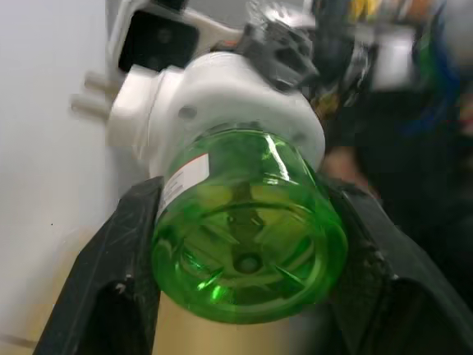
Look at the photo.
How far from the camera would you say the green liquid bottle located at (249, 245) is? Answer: 7.0 cm
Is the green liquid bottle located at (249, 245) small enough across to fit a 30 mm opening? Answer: No
